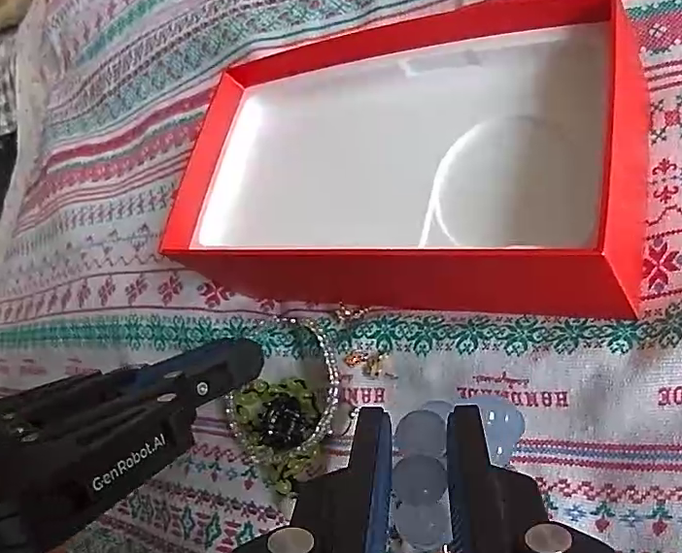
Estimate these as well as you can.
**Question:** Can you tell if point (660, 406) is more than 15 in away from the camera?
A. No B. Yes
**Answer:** A.

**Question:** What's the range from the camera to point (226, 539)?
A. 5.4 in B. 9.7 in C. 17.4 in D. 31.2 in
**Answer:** B.

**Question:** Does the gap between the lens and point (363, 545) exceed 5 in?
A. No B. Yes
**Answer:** A.

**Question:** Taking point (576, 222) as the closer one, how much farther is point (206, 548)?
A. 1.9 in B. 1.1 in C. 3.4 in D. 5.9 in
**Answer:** C.

